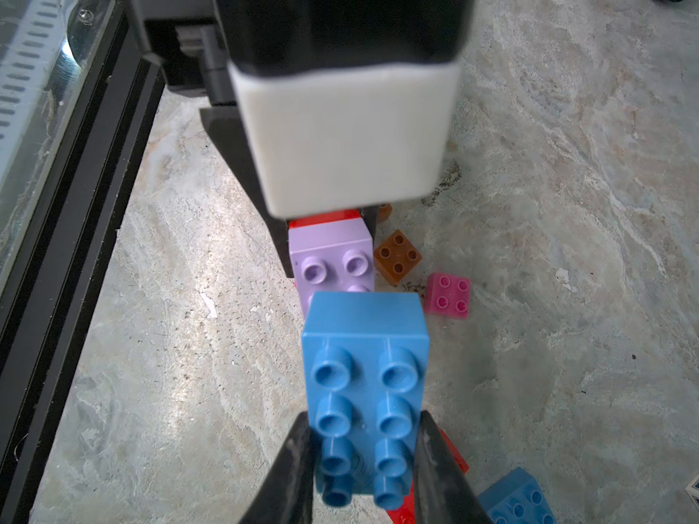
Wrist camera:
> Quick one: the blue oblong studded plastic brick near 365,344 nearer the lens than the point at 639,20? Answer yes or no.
Yes.
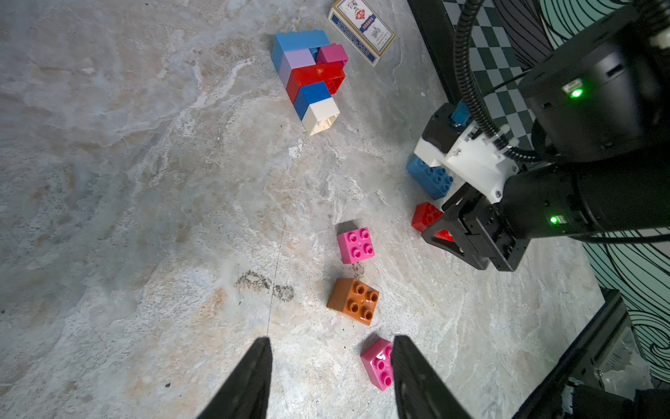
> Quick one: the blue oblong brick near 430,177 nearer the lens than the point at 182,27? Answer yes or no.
No.
